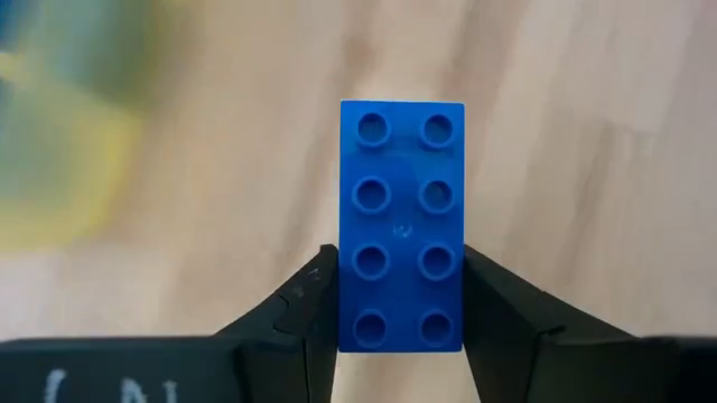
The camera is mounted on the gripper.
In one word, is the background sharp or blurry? Blurry
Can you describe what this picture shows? A black gripper is holding a blue toy brick with eight hollow round studs above a light wooden surface, with a blurry yellow and greenish shape at the upper left.
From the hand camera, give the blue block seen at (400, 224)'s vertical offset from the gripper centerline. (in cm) 1.8 up
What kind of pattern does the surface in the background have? It has a light wood-grain pattern with soft streaks of tan and pale brown.
